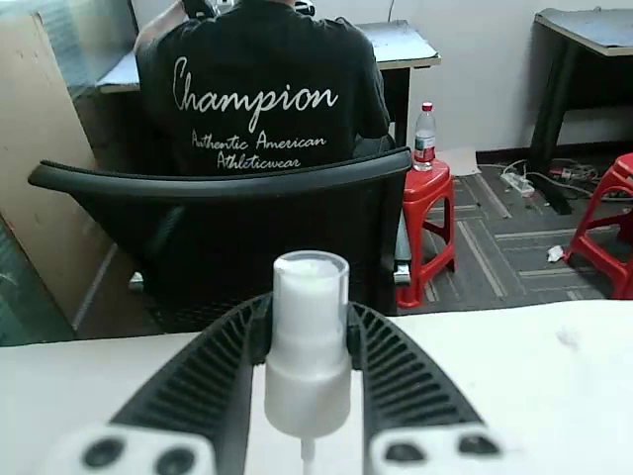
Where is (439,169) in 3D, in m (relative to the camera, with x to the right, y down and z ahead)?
(0.388, -0.232, 1.511)

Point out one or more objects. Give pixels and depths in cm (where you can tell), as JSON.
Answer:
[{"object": "black mesh chair", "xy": [248, 228]}, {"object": "table", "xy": [555, 397], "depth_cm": 47.3}, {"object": "power strip", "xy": [520, 183], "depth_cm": 217.9}]

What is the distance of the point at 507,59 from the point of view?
2152 millimetres

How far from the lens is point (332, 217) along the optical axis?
2.373ft

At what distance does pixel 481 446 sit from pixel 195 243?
0.722 metres

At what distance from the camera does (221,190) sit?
616mm

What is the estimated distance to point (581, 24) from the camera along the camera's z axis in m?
1.827

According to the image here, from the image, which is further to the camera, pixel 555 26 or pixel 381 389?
pixel 555 26

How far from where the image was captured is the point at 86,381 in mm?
541

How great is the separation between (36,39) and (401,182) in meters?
1.362

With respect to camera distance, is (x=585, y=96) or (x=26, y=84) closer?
(x=26, y=84)

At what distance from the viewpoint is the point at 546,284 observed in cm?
163.8

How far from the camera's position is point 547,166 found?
228.1 centimetres

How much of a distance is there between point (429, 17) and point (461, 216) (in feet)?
2.995

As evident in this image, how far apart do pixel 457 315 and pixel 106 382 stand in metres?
0.439

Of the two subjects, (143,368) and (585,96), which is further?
(585,96)

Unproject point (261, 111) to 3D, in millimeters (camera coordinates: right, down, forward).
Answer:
(-112, -224, 787)

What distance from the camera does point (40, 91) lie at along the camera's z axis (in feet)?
4.651
